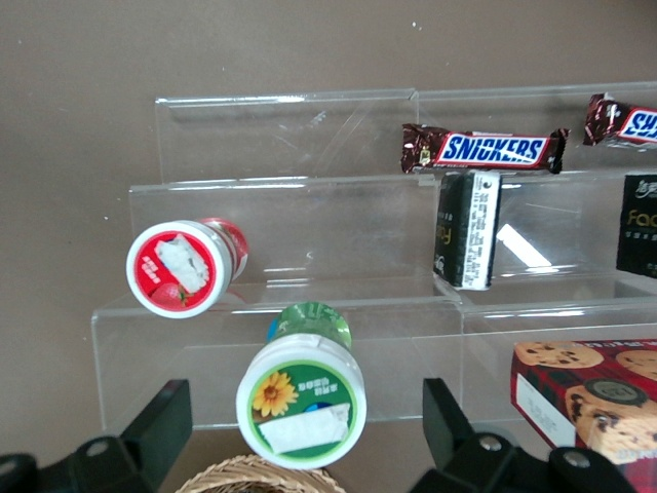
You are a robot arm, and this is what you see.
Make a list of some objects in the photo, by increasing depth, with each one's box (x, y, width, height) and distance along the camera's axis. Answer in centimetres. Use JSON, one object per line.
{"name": "green jar with white lid", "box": [236, 302, 130, 167], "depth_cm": 16.3}
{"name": "red cookie box", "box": [511, 339, 146, 154], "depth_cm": 18.3}
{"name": "red jar with white lid", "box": [126, 218, 122, 100], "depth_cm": 21.8}
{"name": "black small box", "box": [433, 170, 69, 120], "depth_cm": 24.8}
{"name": "brown Snickers bar", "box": [400, 123, 170, 51], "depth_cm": 34.3}
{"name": "brown Snickers bar", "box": [583, 93, 74, 56], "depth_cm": 34.3}
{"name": "clear acrylic display rack", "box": [92, 82, 565, 350], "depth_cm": 38.5}

